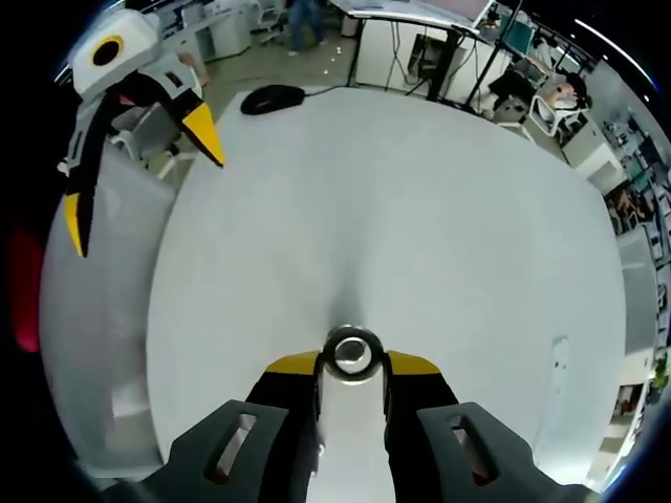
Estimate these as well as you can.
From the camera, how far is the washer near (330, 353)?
12.4 cm
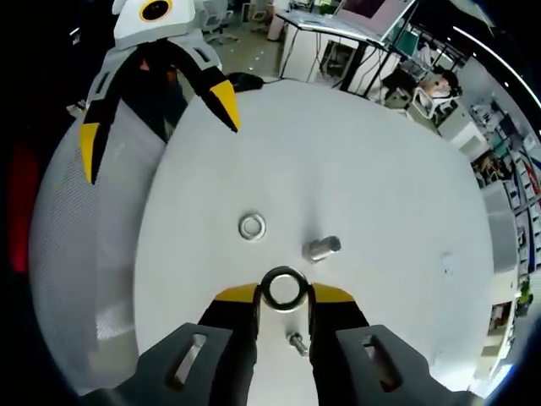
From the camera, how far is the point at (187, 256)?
20.7 cm
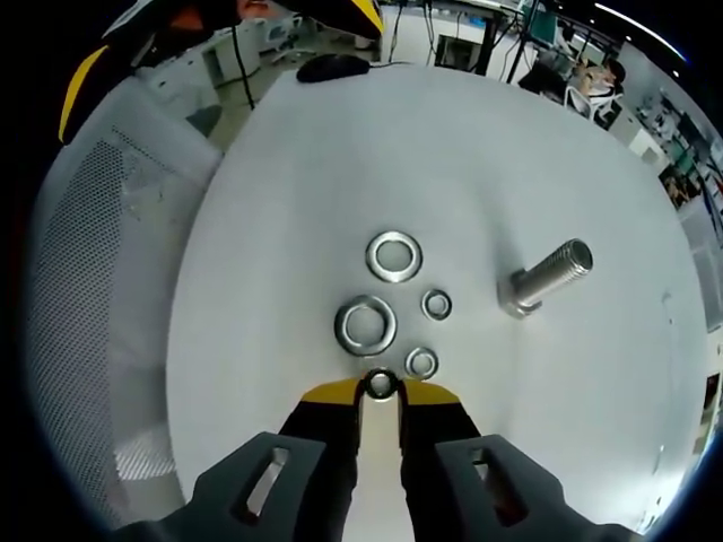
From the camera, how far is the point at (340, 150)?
19.1 cm
